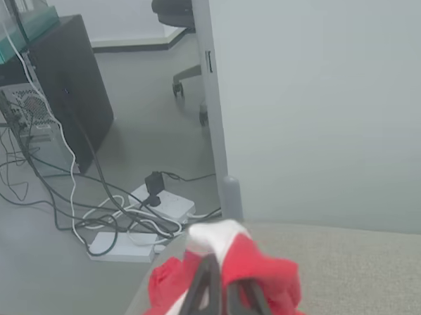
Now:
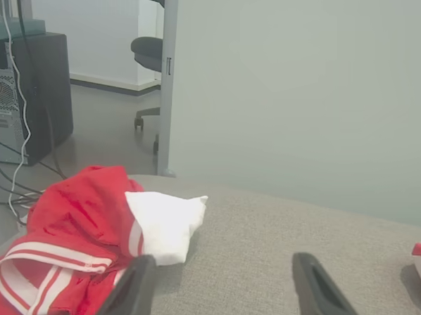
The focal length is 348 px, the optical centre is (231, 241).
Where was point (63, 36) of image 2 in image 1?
[78, 19]
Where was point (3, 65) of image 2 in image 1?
[27, 79]
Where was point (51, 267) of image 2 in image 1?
out of view
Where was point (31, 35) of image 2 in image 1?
[44, 32]
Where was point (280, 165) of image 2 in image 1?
[365, 157]
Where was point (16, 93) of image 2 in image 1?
[48, 104]
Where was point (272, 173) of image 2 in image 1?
[355, 167]
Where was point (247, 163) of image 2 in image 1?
[322, 160]
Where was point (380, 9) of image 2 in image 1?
out of view
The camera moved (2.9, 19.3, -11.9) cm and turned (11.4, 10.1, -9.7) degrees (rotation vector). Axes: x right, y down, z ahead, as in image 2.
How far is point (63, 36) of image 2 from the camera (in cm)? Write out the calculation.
Same point in image 1: (78, 19)
Lens distortion: too large to triangulate
Depth by eye ≈ 153.6 cm
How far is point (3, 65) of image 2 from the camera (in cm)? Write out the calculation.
Same point in image 1: (27, 79)
Lens distortion: too large to triangulate
Depth by eye ≈ 118.8 cm
